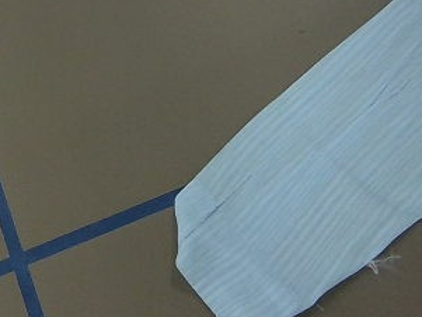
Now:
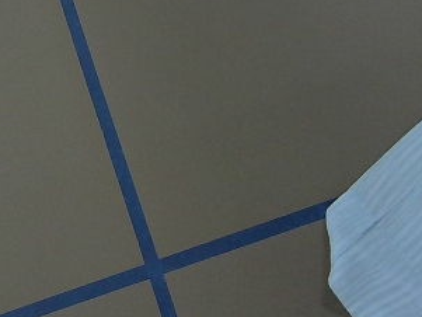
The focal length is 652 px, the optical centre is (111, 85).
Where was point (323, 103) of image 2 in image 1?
[173, 100]
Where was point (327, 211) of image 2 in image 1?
[175, 198]
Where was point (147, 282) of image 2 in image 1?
[12, 274]
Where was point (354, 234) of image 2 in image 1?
[198, 219]
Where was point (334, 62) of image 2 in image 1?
[183, 63]
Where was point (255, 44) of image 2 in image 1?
[113, 47]
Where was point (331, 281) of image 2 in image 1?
[178, 262]
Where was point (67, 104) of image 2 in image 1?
out of view
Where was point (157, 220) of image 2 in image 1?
[22, 215]
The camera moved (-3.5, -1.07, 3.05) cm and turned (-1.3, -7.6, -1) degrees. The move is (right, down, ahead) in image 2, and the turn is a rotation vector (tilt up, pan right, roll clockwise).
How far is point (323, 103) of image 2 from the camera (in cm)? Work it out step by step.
In image 1: (173, 100)
Lens distortion: small
Corrected for the turn = (173, 100) rotated by (1.3, 7.6, 1) degrees = (262, 87)
Parallax in x = 262 - 323 = -61 px
Pixels from centre = 262 - 111 = 151 px
Depth = (focal length * move right - pixels from centre * move ahead) / parallax = (652 * (-3.5) - 151 * 3.05) / (-61) = (-2282 - 460.55) / (-61) = -2742.55 / (-61) = 45.0 cm
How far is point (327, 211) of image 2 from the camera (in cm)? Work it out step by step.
In image 1: (175, 198)
Lens distortion: small
Corrected for the turn = (175, 198) rotated by (1.3, 7.6, 1) degrees = (262, 187)
Parallax in x = 262 - 327 = -65 px
Pixels from centre = 262 - 111 = 151 px
Depth = (focal length * move right - pixels from centre * move ahead) / parallax = (652 * (-3.5) - 151 * 3.05) / (-65) = (-2282 - 460.55) / (-65) = -2742.55 / (-65) = 42.2 cm
